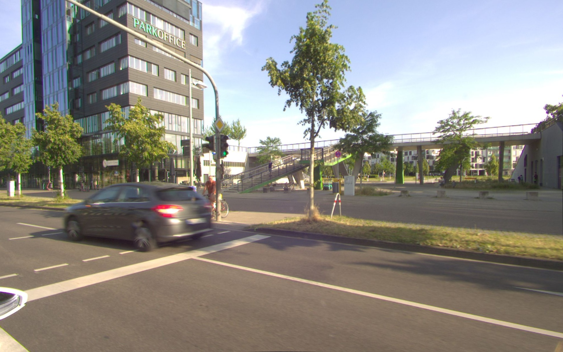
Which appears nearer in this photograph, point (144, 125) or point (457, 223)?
point (457, 223)

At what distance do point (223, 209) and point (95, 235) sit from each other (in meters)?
3.22

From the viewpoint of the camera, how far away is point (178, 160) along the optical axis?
45.3m

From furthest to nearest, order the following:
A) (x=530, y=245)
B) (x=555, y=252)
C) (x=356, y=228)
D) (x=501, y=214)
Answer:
(x=501, y=214) → (x=356, y=228) → (x=530, y=245) → (x=555, y=252)

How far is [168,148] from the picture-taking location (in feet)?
50.5

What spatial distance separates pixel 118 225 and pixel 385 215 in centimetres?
1044

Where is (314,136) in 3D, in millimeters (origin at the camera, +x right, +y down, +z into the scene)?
(1044, -1389, 9264)

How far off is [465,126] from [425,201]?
850 inches

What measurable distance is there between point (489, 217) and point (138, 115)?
54.0ft

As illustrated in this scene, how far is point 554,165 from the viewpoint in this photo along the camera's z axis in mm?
29079

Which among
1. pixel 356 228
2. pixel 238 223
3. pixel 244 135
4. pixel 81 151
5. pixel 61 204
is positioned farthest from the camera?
pixel 244 135

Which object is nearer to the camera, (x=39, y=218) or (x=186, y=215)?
(x=186, y=215)

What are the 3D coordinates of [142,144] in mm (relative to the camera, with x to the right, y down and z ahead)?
(-6805, -1719, 14105)

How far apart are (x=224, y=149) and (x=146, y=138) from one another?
5599 millimetres

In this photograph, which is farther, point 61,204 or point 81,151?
point 81,151

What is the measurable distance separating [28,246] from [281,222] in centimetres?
662

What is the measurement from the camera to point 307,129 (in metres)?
9.73

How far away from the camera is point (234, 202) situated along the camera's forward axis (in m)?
19.8

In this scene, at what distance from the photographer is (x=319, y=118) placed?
9206 mm

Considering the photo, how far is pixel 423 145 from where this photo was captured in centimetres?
4179

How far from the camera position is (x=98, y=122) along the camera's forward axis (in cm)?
4660

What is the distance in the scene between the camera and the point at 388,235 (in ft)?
23.4

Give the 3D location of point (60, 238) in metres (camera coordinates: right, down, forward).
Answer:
(-5.84, 1.45, 7.61)
